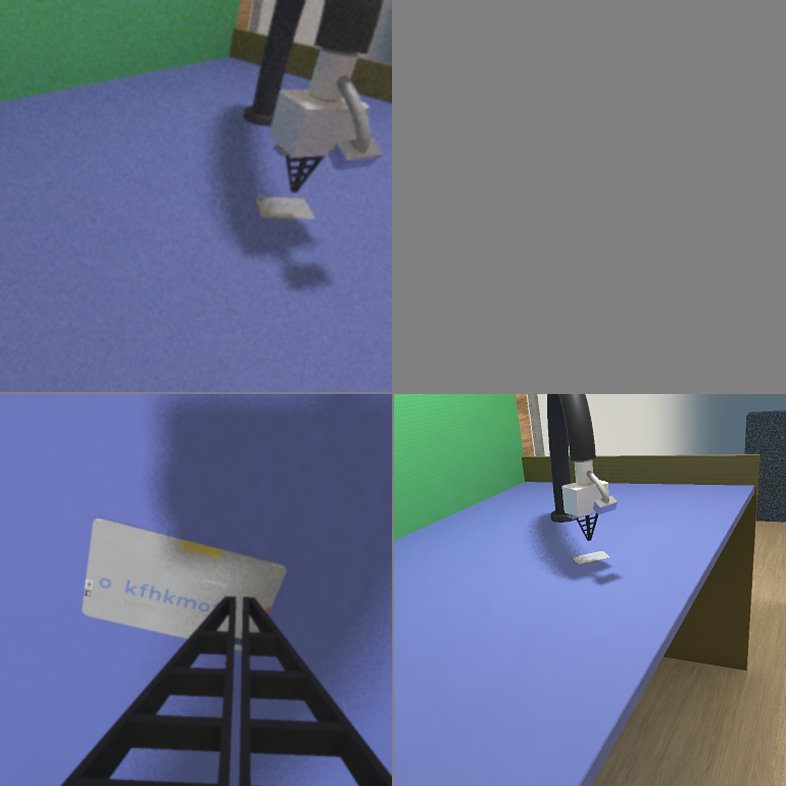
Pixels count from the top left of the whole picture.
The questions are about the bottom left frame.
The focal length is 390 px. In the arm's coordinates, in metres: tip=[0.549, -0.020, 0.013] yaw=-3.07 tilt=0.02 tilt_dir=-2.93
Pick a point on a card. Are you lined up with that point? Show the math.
Card: at (169, 580)
Going straight down, the gripper lands at: (239, 511)
Gap right in the image: about -0.031 m
Gap up in the image: about -0.034 m
Image right, in the arm's axes = (cos(yaw), sin(yaw)) = (cos(-3.07), sin(-3.07)) = (-0.997, -0.072)
Image up, in the arm's axes = (-sin(yaw), cos(yaw)) = (0.072, -0.997)
Move = gap right * image right + gap up * image up = -0.031 * (-0.997, -0.072) + (-0.034) * (0.072, -0.997) = (0.028, 0.036) m
Goal = tip + move = (0.549, -0.020) + (0.028, 0.036) = (0.577, 0.016) m
Distance to move = sqrt(0.028^2 + 0.036^2) = 0.046 m
Lined up (within 0.02 m)? 0.046 >= 0.02, so no
